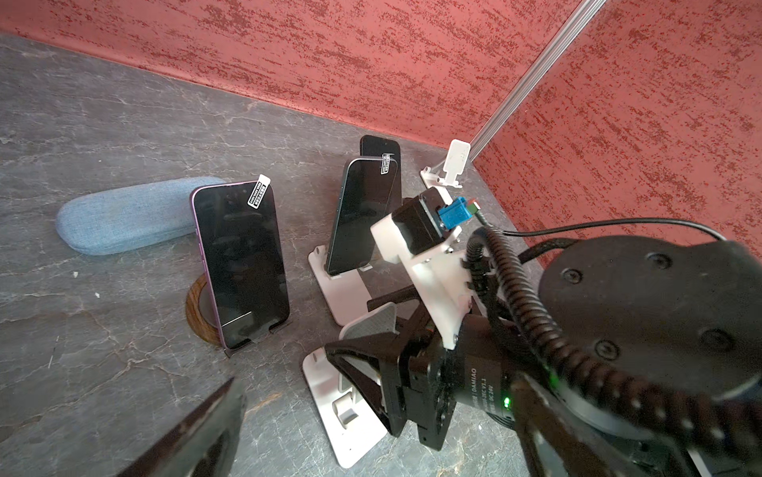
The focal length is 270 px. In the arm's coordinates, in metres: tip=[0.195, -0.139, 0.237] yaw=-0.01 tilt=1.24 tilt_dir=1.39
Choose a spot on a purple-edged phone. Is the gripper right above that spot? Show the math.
Purple-edged phone: at (239, 264)
Where the gripper would land: (263, 456)
Offset right in the picture ~ -0.069 m
Offset up in the picture ~ 0.124 m
Picture right, in the arm's axes = (cos(yaw), sin(yaw)) = (cos(-0.01), sin(-0.01)) = (1.000, -0.010)
Picture up, in the arm's axes = (-sin(yaw), cos(yaw)) = (0.010, 1.000)
Move = offset right * picture right + offset up * picture up = -0.069 * (1.000, -0.010) + 0.124 * (0.010, 1.000) = (-0.068, 0.125) m
Target = tip + move = (0.195, -0.139) + (-0.068, 0.125) = (0.127, -0.014) m
Length of the move = sqrt((-0.068)**2 + 0.125**2) = 0.142 m
Lined up (within 0.02 m)? 0.142 >= 0.02, so no
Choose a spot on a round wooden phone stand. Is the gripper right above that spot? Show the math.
Round wooden phone stand: at (197, 305)
Where the gripper would land: (263, 456)
Offset right in the picture ~ -0.100 m
Offset up in the picture ~ 0.116 m
Picture right, in the arm's axes = (cos(yaw), sin(yaw)) = (cos(-0.01), sin(-0.01)) = (1.000, -0.010)
Picture up, in the arm's axes = (-sin(yaw), cos(yaw)) = (0.010, 1.000)
Move = offset right * picture right + offset up * picture up = -0.100 * (1.000, -0.010) + 0.116 * (0.010, 1.000) = (-0.099, 0.117) m
Target = tip + move = (0.195, -0.139) + (-0.099, 0.117) = (0.096, -0.022) m
Length of the move = sqrt((-0.099)**2 + 0.117**2) = 0.153 m
Lined up (within 0.02 m)? 0.153 >= 0.02, so no
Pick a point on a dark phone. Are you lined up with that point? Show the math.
Dark phone: at (362, 215)
Where the gripper would land: (263, 456)
Offset right in the picture ~ 0.039 m
Offset up in the picture ~ 0.207 m
Picture right, in the arm's axes = (cos(yaw), sin(yaw)) = (cos(-0.01), sin(-0.01)) = (1.000, -0.010)
Picture up, in the arm's axes = (-sin(yaw), cos(yaw)) = (0.010, 1.000)
Move = offset right * picture right + offset up * picture up = 0.039 * (1.000, -0.010) + 0.207 * (0.010, 1.000) = (0.041, 0.207) m
Target = tip + move = (0.195, -0.139) + (0.041, 0.207) = (0.236, 0.068) m
Length of the move = sqrt(0.041**2 + 0.207**2) = 0.211 m
Lined up (within 0.02 m)? 0.211 >= 0.02, so no
